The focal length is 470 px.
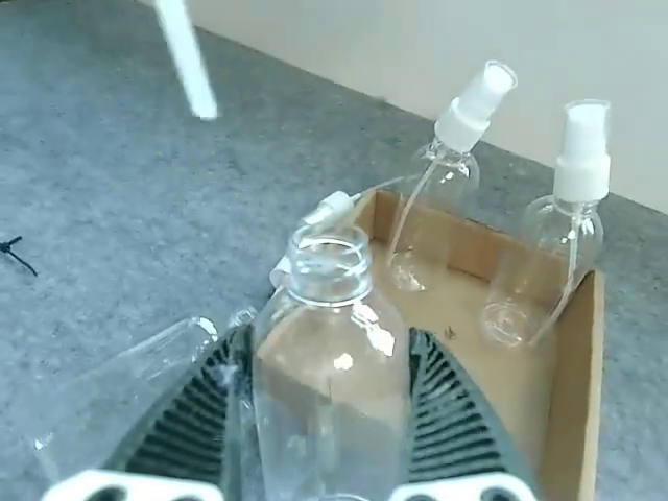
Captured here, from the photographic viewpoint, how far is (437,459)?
0.08m

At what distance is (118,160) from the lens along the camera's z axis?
14.59 inches

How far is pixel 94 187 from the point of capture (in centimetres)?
34.4

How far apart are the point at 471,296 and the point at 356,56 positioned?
300mm

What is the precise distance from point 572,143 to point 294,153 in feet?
0.82

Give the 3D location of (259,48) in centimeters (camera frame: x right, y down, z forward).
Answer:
(-10.0, -23.4, 54.6)

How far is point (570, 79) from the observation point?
0.39 metres

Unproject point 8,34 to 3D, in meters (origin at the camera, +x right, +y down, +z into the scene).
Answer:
(-0.364, -0.234, 0.504)

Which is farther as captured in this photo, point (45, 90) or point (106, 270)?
point (45, 90)

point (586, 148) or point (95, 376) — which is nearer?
point (586, 148)

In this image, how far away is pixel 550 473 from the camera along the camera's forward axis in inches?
8.66

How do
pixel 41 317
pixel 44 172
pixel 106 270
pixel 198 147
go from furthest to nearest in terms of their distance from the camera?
pixel 198 147 → pixel 44 172 → pixel 106 270 → pixel 41 317

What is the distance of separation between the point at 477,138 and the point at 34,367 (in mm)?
252

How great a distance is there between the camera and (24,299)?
269 mm

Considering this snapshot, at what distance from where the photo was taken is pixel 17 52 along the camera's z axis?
47.7cm

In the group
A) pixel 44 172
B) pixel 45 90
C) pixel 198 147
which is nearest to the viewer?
pixel 44 172

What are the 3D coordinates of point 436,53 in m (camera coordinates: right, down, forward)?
(0.085, -0.184, 0.441)

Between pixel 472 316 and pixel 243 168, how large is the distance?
214 millimetres

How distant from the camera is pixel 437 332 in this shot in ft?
0.94

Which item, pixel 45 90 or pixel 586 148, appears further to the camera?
pixel 45 90

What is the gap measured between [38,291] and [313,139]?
247 millimetres

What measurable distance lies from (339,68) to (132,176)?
10.00 inches

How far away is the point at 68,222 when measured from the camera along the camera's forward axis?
1.035 feet
